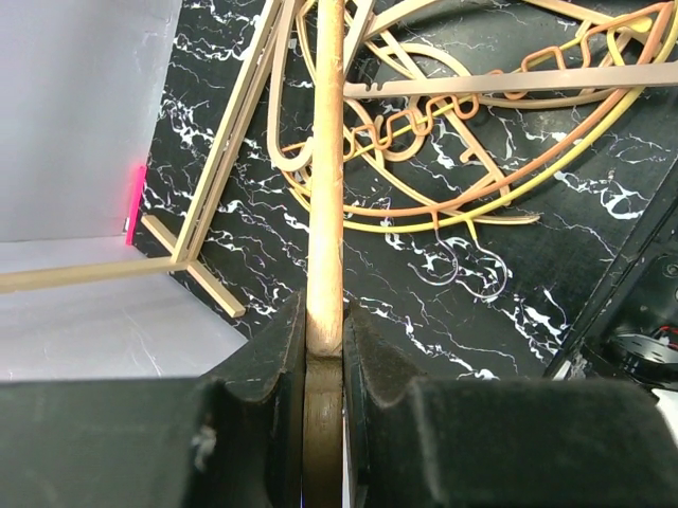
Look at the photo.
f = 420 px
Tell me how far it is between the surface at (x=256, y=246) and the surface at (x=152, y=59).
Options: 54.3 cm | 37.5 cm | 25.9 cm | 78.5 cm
37.5 cm

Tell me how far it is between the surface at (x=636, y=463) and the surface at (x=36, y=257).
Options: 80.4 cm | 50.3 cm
80.4 cm

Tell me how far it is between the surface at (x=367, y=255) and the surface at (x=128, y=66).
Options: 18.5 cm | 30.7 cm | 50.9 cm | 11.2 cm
50.9 cm

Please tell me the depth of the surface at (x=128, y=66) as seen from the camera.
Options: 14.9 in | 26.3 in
26.3 in

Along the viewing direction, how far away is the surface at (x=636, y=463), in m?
0.030 m.

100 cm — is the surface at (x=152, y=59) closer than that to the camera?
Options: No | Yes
Yes

